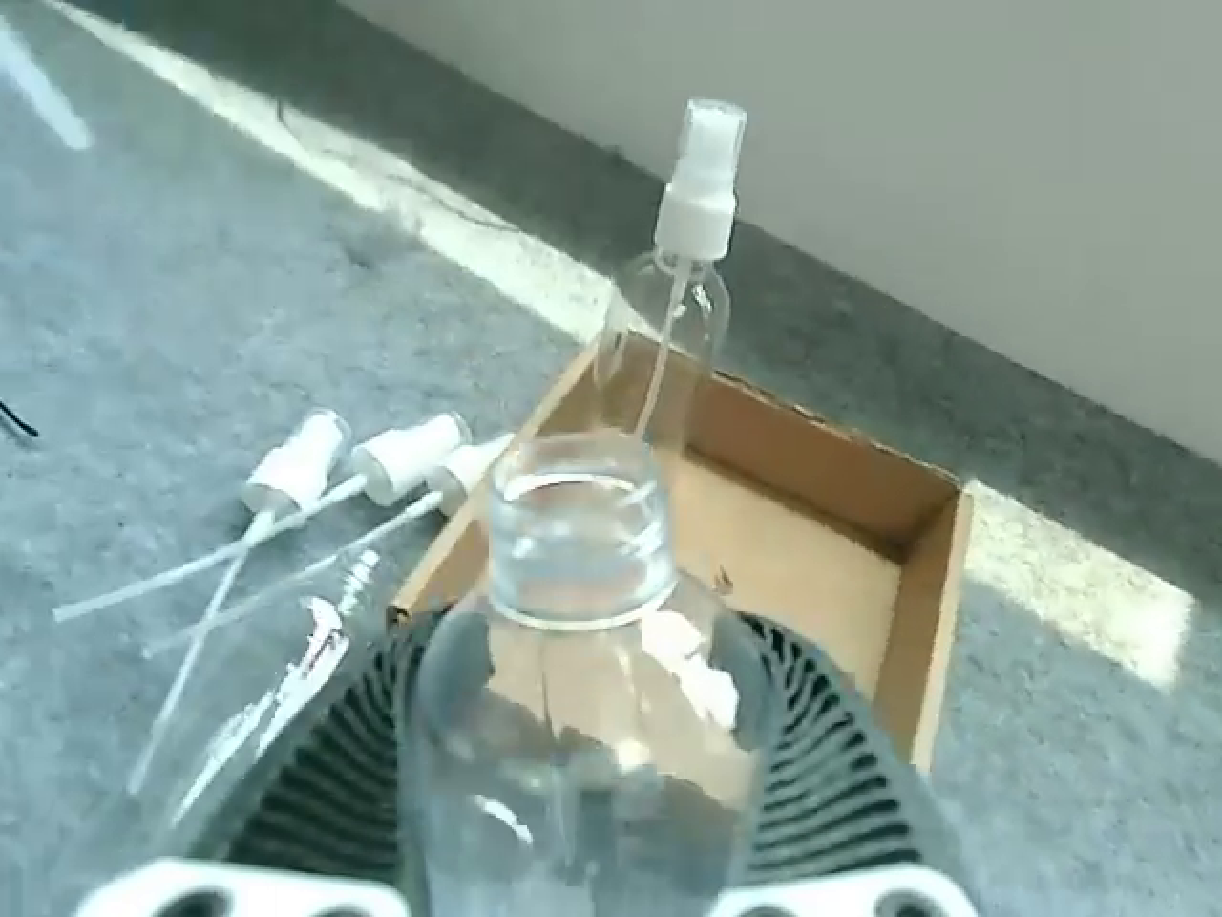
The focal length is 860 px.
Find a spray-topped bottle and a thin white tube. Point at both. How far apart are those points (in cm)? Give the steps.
Spray-topped bottle: pixel (669, 314), depth ≈ 27.8 cm
Thin white tube: pixel (354, 486), depth ≈ 29.8 cm
Difference across the image ≈ 12.2 cm
Depth difference = 29.8 − 27.8 = 2.0 cm
Distance = √(difference across the image² + depth difference²) = √(12.2² + 2.0²) = 12.4 cm
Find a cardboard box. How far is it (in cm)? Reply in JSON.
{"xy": [825, 533], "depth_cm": 34.4}
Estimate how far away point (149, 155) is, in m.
0.411
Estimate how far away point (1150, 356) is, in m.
0.423
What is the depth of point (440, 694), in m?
0.101
